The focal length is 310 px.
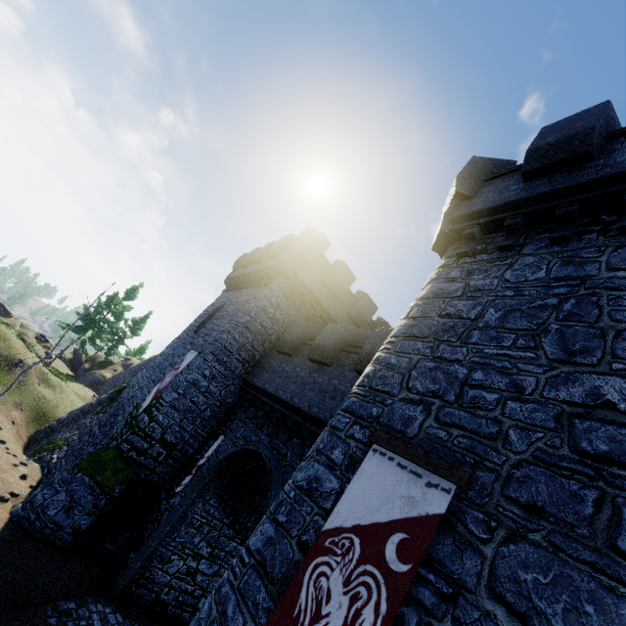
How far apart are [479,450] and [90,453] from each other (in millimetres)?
16087

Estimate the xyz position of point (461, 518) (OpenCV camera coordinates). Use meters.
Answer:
(1.80, 2.50, 3.80)

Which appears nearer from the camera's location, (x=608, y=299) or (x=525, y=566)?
(x=525, y=566)

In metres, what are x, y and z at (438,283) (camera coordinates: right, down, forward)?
(3.09, -0.73, 7.68)

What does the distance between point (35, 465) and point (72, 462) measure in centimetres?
237

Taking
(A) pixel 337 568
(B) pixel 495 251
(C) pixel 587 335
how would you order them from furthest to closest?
(B) pixel 495 251 → (C) pixel 587 335 → (A) pixel 337 568

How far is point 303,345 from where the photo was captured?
14648 mm

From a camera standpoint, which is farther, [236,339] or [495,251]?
[236,339]

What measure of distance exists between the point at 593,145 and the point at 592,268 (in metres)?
3.24

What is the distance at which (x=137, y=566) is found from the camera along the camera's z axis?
11.2 m

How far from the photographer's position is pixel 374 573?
3.87 m

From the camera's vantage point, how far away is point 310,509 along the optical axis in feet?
17.1

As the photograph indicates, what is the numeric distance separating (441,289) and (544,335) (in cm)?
274

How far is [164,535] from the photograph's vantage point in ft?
38.2

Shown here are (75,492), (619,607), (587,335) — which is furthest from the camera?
(75,492)

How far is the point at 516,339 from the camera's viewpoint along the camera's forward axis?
203 inches

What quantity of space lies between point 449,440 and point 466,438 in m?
0.24

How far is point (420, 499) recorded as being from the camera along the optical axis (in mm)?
4172

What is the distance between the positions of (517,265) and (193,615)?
55.4 feet

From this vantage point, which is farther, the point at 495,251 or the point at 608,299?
the point at 495,251

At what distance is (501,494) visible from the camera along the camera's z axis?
12.2 feet

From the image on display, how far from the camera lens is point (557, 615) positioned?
9.21 ft

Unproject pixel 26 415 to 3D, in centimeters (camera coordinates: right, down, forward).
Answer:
(-1777, 635, 1944)
